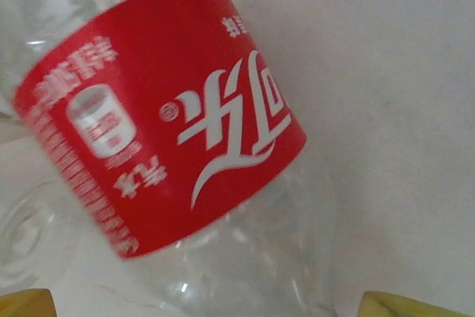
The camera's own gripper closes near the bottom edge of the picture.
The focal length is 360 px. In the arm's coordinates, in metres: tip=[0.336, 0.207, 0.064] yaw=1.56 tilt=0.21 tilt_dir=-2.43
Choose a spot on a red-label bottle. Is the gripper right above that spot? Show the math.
Red-label bottle: at (167, 117)
Where the gripper would land: (206, 307)
Gap right in the image: about -0.008 m
Gap up in the image: about 0.051 m
Image right, in the arm's axes = (cos(yaw), sin(yaw)) = (cos(1.56), sin(1.56)) = (0.011, 1.000)
Image up, in the arm's axes = (-sin(yaw), cos(yaw)) = (-1.000, 0.011)
Move = gap right * image right + gap up * image up = -0.008 * (0.011, 1.000) + 0.051 * (-1.000, 0.011) = (-0.051, -0.007) m
New position = tip + move = (0.336, 0.207) + (-0.051, -0.007) = (0.285, 0.200) m
Distance to move = sqrt((-0.051)^2 + (-0.007)^2) = 0.051 m
Lined up (within 0.02 m)? 0.051 >= 0.02, so no
